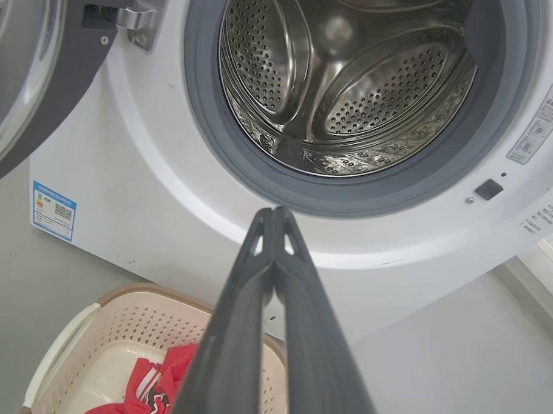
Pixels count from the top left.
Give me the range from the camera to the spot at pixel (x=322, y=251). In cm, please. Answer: About 44.9 cm.
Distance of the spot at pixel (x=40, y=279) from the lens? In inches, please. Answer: Somewhere near 19.1 in.
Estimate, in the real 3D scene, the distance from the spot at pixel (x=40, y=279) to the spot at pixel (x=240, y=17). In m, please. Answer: It comes to 0.613 m.
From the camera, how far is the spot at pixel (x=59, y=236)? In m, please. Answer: 0.511 m or so.
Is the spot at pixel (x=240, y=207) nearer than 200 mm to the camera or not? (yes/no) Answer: No
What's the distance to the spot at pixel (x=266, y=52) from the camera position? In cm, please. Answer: 64.7 cm from the camera.
